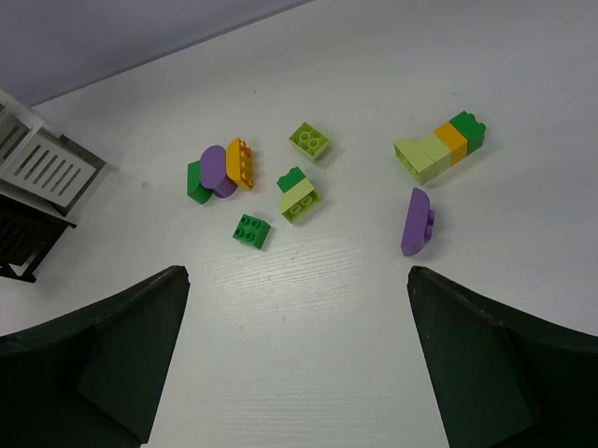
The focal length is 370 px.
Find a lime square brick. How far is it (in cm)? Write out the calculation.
Pixel: (310, 142)
Edges: (301, 152), (317, 130)
Size in the image = sqrt((317 - 301)**2 + (152 - 130)**2) = 27 px
Actual size ~ 3.4 cm
Distance = focal length * actual size / size in the image = 370 * 3.4 / 27 = 46.6 cm
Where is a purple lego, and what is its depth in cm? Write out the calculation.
Pixel: (420, 217)
Edges: (413, 254), (426, 193)
Size in the image = sqrt((426 - 413)**2 + (254 - 193)**2) = 62 px
Actual size ~ 5.9 cm
Distance = focal length * actual size / size in the image = 370 * 5.9 / 62 = 35.2 cm
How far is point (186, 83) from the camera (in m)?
0.590
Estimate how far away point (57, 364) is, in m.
0.071
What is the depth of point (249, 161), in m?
0.477
